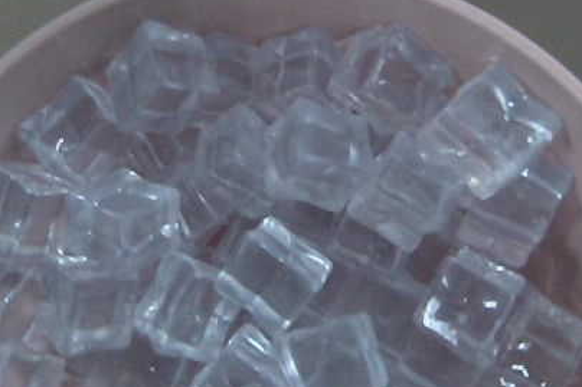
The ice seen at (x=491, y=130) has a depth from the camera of 17.1cm.
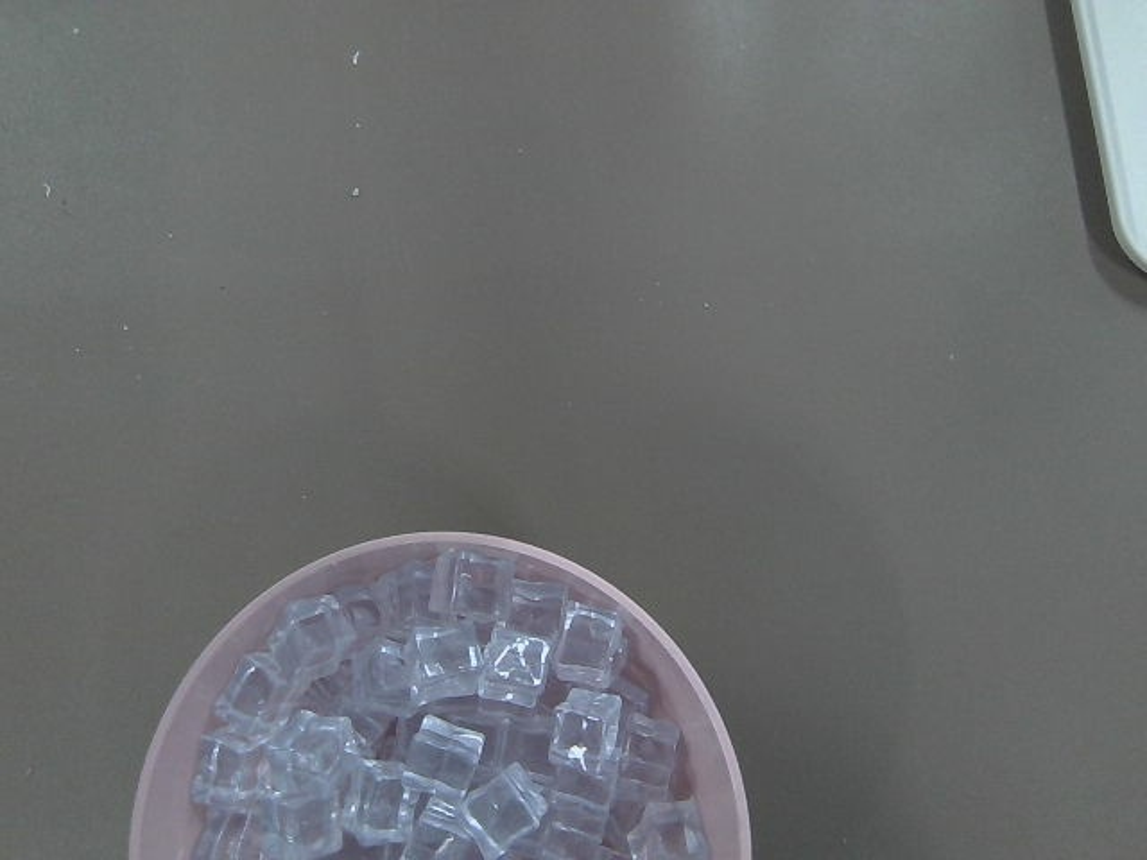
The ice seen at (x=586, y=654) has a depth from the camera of 30.1cm.
